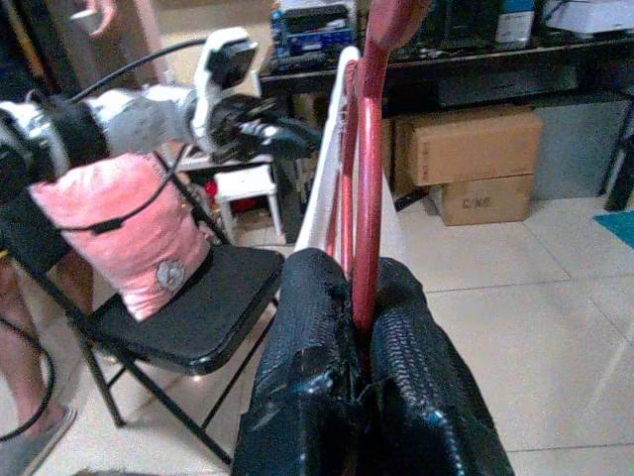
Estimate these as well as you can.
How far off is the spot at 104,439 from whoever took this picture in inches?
~43.2 inches.
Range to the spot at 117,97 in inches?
~15.3 inches.
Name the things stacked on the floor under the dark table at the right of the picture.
They are brown cardboard boxes.
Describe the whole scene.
In the foreground, dark gripper fingers are around a glossy red, rod-like object. To the left, a white and black robot arm extends over a black folding chair with a pink cushion, and part of a person's bare leg is visible. Behind them, a long dark table holds various items, with cardboard boxes on the pale tiled floor beneath it.
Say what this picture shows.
A black gripper holds a red, rod-like object in a tiled room with a robot arm, a black folding chair and a cluttered table.
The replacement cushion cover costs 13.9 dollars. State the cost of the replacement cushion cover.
13.9 dollars
